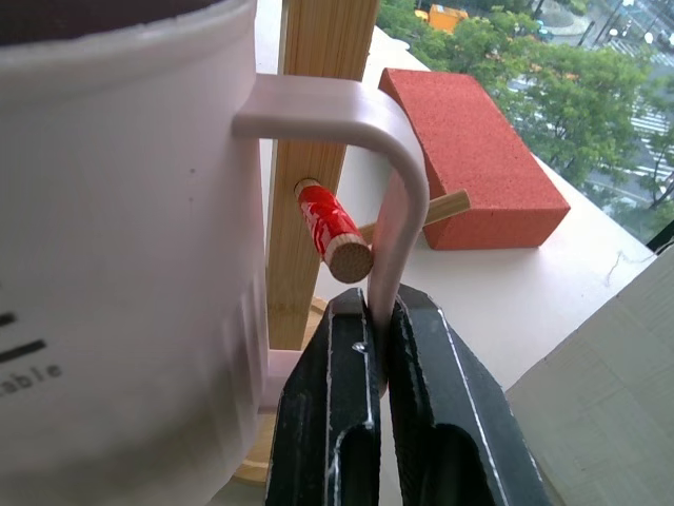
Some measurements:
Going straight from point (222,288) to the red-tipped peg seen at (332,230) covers 24 mm.
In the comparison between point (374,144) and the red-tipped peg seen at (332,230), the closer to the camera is point (374,144).
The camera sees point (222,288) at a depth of 72 mm.
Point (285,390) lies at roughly 66 mm from the camera.
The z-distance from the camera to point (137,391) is 70 mm.
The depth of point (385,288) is 75 mm.
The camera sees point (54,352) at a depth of 59 mm.
